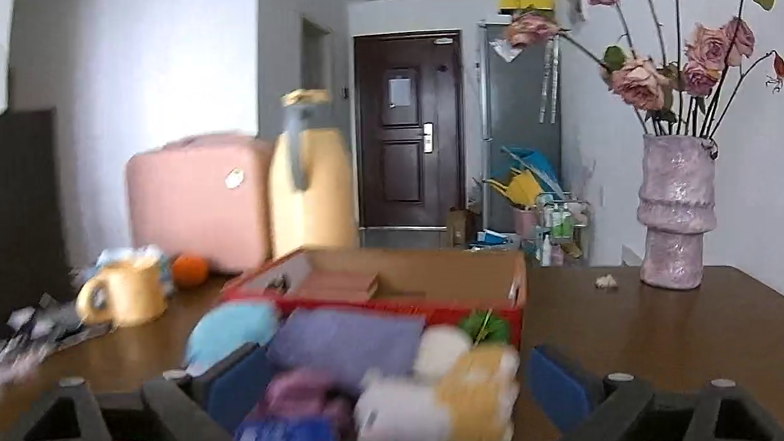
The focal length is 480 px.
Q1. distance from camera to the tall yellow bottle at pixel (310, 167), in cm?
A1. The camera is 70.6 cm from the tall yellow bottle at pixel (310, 167).

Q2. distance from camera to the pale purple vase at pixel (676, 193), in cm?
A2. The camera is 62.9 cm from the pale purple vase at pixel (676, 193).

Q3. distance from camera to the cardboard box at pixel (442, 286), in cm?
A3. The camera is 68.1 cm from the cardboard box at pixel (442, 286).

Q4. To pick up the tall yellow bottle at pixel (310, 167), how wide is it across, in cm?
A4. About 13.1 cm.

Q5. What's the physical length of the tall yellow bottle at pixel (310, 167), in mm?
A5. Maybe 245 mm.

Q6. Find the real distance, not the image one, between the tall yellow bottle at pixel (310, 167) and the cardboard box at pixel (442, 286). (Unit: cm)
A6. Estimated: 26.3 cm.

